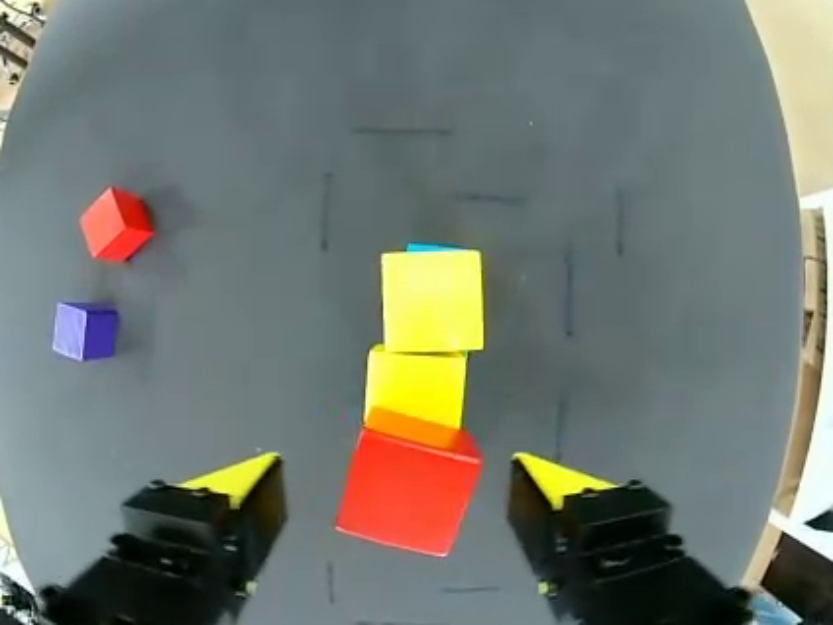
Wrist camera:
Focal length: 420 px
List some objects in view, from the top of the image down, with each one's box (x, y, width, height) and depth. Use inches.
1. red cube: [81, 187, 72, 74]; 7.2 in
2. yellow cube: [381, 250, 102, 102]; 4.9 in
3. purple cube: [53, 303, 67, 59]; 7.2 in
4. yellow cube: [363, 346, 105, 82]; 4.9 in
5. red cube: [336, 411, 145, 145]; 3.7 in
6. yellow cube: [513, 452, 104, 59]; 3.4 in

